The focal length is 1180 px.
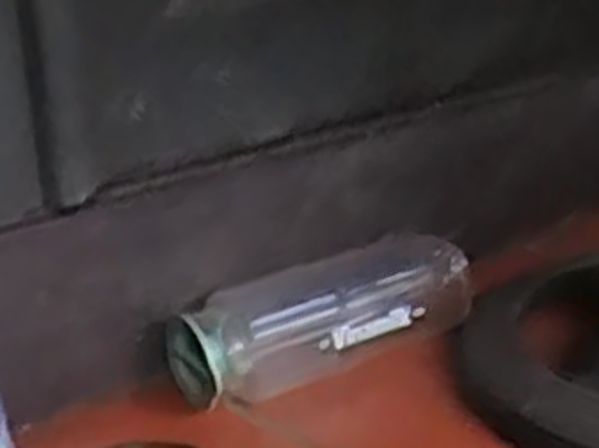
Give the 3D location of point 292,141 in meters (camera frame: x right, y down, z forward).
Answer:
(-0.006, -0.071, 1.013)

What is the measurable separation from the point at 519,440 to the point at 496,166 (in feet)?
1.314

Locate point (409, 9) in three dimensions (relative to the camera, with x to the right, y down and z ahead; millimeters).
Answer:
(103, -200, 1101)

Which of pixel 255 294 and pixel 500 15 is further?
pixel 500 15

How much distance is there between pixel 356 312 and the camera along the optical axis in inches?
36.76

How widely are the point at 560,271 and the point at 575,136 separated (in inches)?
5.76

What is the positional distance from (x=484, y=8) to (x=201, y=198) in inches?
13.79

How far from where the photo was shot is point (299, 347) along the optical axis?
0.940 meters

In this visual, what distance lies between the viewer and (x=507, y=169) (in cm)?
117.4

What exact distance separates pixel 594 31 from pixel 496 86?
0.107 m

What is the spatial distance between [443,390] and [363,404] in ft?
0.207

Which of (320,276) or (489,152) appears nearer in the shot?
(320,276)

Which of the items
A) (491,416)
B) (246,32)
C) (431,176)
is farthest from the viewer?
(431,176)

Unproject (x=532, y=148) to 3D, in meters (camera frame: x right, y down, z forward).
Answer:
(0.232, -0.075, 1.171)

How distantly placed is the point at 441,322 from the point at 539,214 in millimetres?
233

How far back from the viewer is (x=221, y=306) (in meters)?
0.924

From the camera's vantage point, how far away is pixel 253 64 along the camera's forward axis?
98.7cm

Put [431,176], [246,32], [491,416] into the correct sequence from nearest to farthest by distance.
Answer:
[491,416] < [246,32] < [431,176]

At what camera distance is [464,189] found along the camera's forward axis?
3.889 feet

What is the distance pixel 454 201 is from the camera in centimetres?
117.8

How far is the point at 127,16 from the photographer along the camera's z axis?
37.81 inches

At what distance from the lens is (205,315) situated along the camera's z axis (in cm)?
91.9

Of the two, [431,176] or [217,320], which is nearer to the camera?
[217,320]
